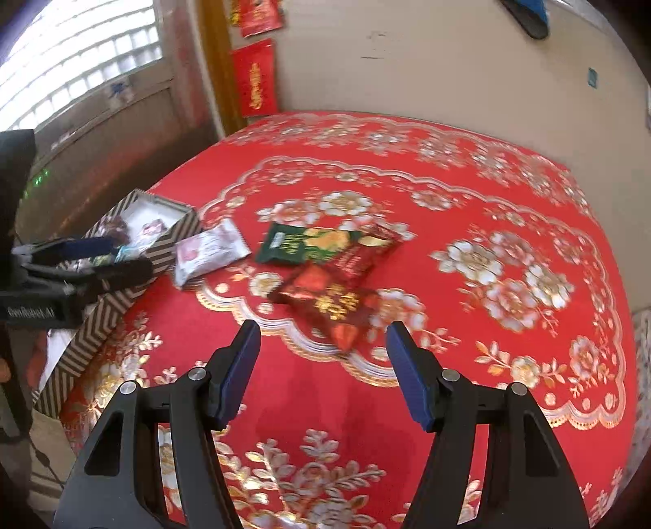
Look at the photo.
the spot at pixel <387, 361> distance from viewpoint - 16 cm
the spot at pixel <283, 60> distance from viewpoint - 54 cm
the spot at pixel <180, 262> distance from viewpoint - 23 cm
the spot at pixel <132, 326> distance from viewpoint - 20 cm
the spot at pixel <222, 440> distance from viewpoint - 13 cm
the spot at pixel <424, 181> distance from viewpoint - 31 cm
